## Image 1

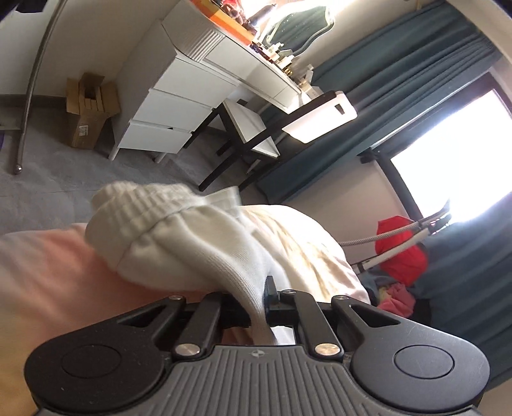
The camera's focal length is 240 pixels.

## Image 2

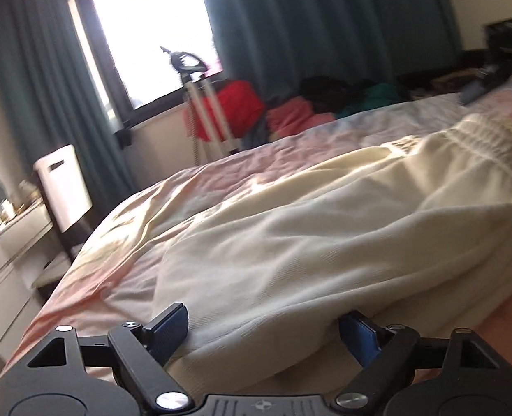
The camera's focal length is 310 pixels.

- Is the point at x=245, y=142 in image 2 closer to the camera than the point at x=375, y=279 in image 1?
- no
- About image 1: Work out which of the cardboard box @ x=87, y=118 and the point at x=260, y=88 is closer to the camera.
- the cardboard box @ x=87, y=118
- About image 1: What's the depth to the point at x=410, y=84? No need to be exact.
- 130 centimeters
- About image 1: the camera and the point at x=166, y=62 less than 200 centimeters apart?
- yes
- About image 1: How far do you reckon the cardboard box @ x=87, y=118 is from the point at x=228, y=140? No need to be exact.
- 134 centimeters
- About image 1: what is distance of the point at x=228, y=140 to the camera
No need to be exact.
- 199 centimeters
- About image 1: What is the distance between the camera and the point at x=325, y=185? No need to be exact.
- 184 centimeters
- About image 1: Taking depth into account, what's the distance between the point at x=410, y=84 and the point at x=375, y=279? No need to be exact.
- 149 centimeters
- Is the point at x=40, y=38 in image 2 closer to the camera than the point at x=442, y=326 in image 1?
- no
